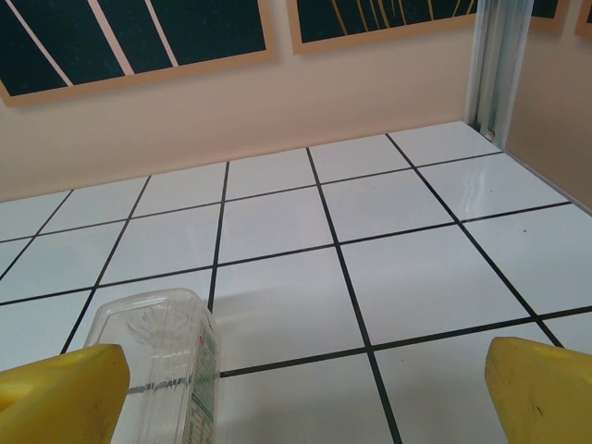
- Say which is nearer to the lens: the point at (409, 375) or the point at (166, 271).
- the point at (409, 375)
- Of the point at (301, 154) and the point at (575, 265), which is a longer way from the camera?
- the point at (301, 154)
- Which one is more in the foreground, the point at (185, 178) or the point at (318, 240)?
- the point at (318, 240)
